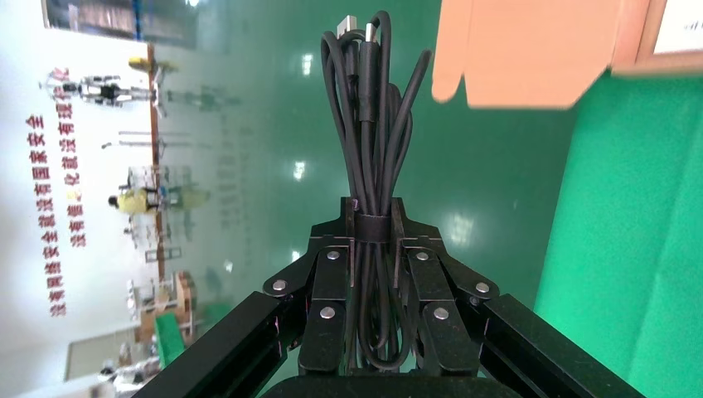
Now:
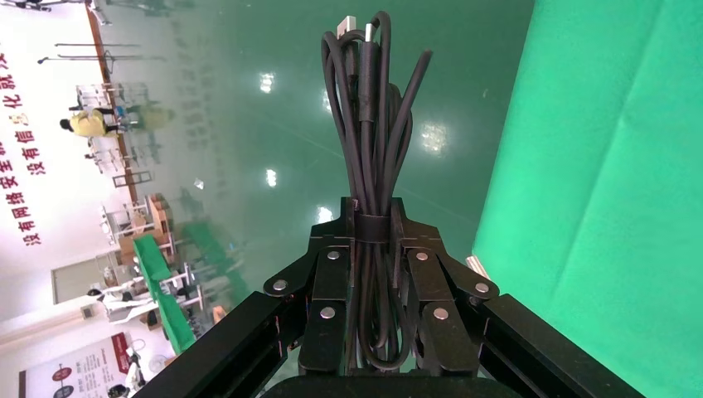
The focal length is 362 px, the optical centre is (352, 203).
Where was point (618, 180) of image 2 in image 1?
[660, 327]
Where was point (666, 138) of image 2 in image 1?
out of view
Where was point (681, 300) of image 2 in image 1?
out of view
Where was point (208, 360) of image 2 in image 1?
on the gripper
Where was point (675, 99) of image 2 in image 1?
out of view
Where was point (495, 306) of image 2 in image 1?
on the gripper
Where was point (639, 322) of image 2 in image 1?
out of view
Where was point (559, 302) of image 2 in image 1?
out of view
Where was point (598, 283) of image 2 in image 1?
out of view
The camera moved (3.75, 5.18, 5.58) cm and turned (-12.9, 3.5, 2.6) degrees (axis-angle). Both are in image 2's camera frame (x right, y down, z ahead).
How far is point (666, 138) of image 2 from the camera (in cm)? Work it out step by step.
In image 1: out of view, so can't triangulate
Depth ≈ 33.5 cm
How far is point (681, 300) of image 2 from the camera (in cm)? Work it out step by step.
In image 1: out of view, so can't triangulate
Depth ≈ 35.5 cm
